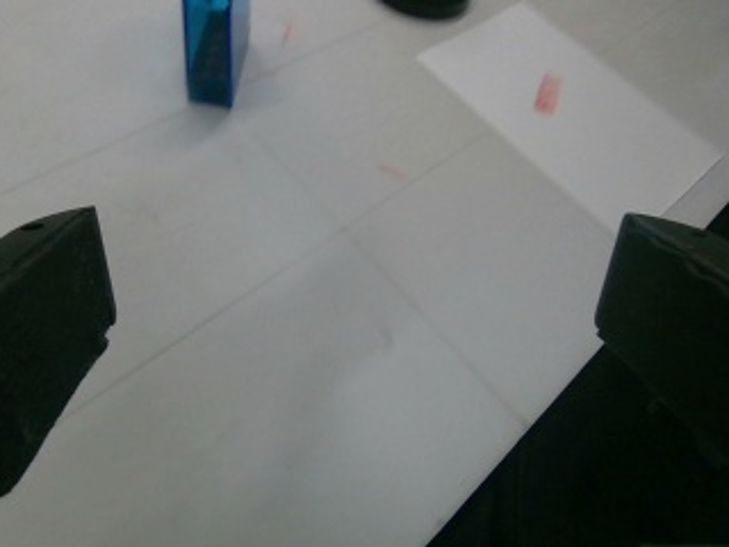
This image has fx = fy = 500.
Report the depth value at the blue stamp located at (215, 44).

The camera is 19.9 cm from the blue stamp located at (215, 44).

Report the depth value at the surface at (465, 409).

The camera is 18.9 cm from the surface at (465, 409).

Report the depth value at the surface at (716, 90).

The camera is 32.8 cm from the surface at (716, 90).

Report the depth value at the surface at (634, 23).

The camera is 34.2 cm from the surface at (634, 23).

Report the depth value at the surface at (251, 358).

The camera is 17.7 cm from the surface at (251, 358).

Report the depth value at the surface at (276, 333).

The camera is 18.4 cm from the surface at (276, 333).

